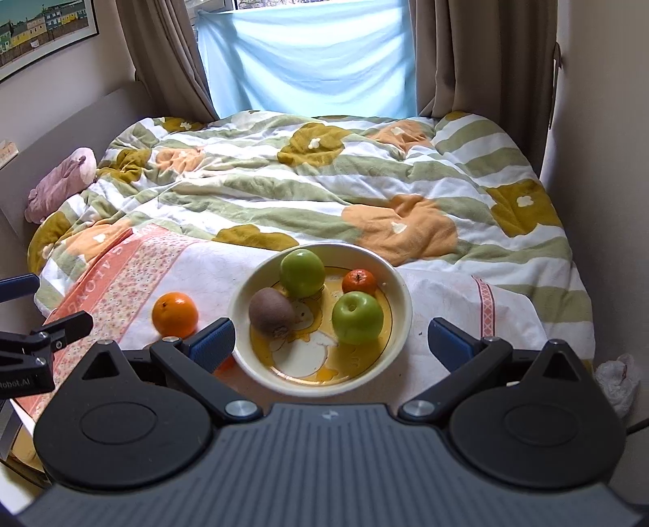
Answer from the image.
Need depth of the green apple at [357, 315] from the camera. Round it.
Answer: Approx. 28 centimetres
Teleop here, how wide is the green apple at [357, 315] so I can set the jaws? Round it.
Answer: Approx. 5 centimetres
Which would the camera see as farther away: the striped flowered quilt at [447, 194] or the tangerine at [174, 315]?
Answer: The striped flowered quilt
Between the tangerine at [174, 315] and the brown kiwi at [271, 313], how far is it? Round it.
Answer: Approx. 12 centimetres
